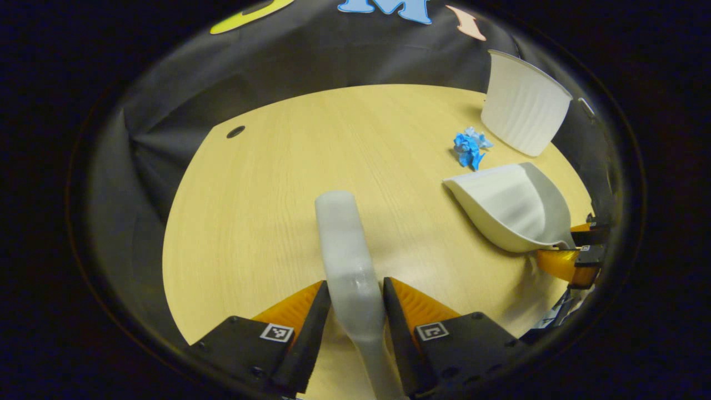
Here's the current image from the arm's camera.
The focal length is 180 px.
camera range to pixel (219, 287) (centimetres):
14.6
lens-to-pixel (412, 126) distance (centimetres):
31.3
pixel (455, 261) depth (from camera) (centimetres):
16.4
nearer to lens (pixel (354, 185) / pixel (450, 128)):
pixel (354, 185)
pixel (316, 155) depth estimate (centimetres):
26.8
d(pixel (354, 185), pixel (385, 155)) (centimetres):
8.2
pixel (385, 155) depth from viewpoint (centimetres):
26.3
